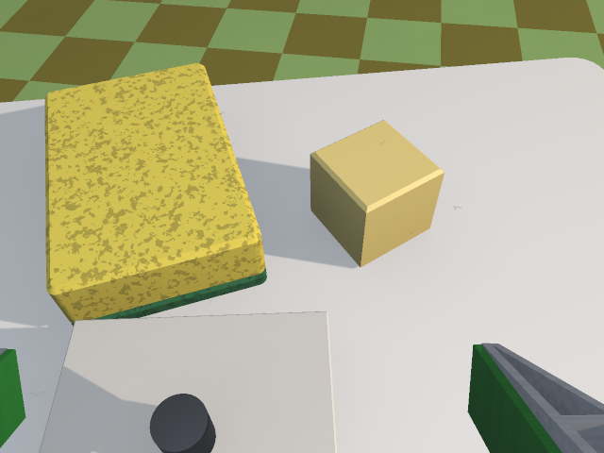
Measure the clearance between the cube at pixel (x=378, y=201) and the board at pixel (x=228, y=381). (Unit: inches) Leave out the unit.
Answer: 1.2
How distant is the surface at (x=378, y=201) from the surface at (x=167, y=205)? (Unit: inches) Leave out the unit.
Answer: 2.9
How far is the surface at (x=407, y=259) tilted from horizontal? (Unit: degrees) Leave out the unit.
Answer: 0
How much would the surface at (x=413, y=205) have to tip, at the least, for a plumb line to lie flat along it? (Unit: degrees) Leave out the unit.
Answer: 0
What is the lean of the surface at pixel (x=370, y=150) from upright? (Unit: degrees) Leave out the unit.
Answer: 90
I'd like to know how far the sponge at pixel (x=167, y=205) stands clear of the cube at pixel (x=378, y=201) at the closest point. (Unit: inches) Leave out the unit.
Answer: 1.0
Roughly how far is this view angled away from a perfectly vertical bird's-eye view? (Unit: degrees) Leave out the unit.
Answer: 39
